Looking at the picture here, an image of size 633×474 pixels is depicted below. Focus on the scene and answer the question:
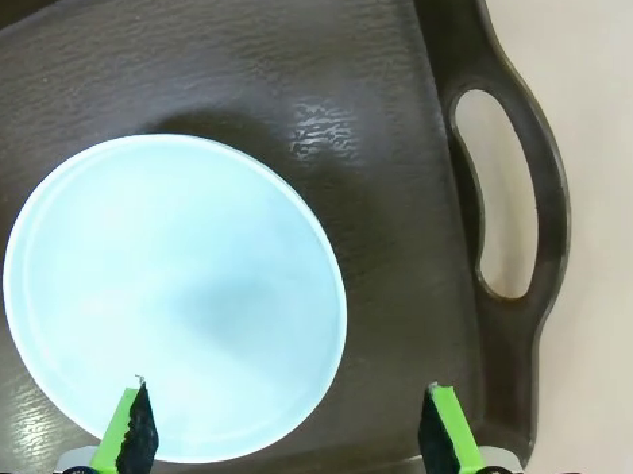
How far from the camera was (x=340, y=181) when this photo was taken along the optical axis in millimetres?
188

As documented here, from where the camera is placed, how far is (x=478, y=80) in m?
0.167

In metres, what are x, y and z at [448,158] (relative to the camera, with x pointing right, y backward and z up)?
(0.053, -0.188, 0.031)

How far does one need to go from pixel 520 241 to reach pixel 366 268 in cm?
6.8

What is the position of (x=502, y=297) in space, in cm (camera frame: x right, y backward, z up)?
(8.0, -19.8, -2.5)

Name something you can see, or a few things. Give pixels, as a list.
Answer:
- light blue bowl [176,299]

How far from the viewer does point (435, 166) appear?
188 mm

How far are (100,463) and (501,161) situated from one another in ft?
0.573

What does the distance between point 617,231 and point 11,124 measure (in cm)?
27.5

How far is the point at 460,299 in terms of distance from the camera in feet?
0.675

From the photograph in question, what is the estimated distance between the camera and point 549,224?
0.166m

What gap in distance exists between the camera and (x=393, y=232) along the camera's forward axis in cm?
19.5

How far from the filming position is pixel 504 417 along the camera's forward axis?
0.710 feet

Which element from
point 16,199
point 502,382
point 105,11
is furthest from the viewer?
point 502,382

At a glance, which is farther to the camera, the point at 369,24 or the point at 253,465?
the point at 253,465

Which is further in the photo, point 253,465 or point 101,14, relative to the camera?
point 253,465

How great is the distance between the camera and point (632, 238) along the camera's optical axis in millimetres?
206

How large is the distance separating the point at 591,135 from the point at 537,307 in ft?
0.265
